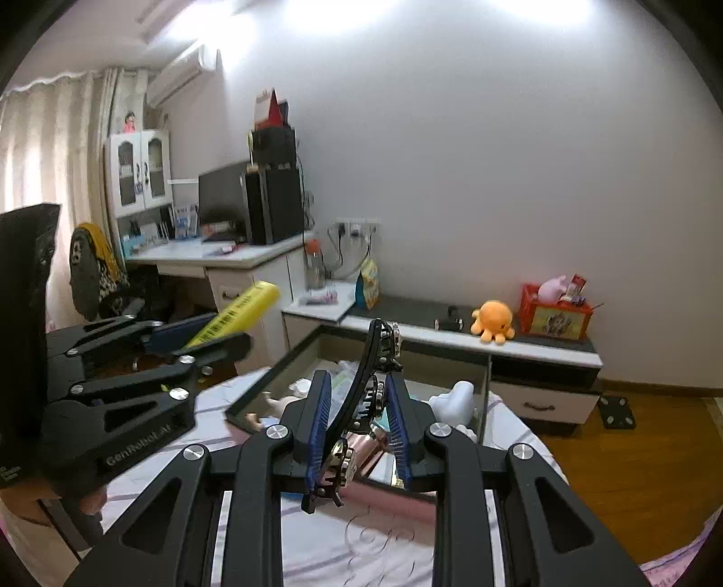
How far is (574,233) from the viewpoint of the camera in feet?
3.138

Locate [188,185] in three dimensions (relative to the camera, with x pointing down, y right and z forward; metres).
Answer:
(-0.995, -1.336, 1.767)

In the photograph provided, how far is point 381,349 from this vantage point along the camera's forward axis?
124 millimetres

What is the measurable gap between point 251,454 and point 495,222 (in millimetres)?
1309

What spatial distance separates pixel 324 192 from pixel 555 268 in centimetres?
122.5

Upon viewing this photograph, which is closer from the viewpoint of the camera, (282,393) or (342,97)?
(282,393)

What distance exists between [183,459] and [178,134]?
8.386 ft

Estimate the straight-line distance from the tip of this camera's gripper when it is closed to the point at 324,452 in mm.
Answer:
40

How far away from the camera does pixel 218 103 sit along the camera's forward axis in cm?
135.7

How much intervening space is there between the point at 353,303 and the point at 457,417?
3.434 feet

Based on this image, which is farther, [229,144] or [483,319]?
[229,144]

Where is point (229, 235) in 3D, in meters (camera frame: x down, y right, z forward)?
(-0.446, -0.756, 1.512)

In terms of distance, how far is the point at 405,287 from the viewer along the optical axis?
1415 mm

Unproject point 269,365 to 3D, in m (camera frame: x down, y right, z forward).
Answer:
(0.265, -0.418, 1.290)

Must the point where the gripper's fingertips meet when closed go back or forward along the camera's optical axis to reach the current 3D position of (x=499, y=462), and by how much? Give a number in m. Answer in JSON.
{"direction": "back", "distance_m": 0.064}

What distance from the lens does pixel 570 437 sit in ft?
3.003

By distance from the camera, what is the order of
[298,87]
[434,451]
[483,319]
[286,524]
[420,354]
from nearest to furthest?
[434,451] < [286,524] < [420,354] < [483,319] < [298,87]

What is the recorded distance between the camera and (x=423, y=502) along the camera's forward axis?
0.197 metres

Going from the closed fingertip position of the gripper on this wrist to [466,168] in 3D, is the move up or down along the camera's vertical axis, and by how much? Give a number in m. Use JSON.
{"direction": "up", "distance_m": 0.670}

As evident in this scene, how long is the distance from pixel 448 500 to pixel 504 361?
1.098 metres

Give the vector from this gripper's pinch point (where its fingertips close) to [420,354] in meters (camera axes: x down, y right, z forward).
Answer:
(0.030, 0.094, 0.276)

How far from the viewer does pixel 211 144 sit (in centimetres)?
151.9

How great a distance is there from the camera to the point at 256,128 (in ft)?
3.537

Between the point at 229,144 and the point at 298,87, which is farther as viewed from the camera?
the point at 229,144

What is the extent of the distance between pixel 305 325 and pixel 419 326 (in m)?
0.512

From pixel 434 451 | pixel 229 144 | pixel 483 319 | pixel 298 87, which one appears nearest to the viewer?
pixel 434 451

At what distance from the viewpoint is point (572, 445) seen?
2.844 feet
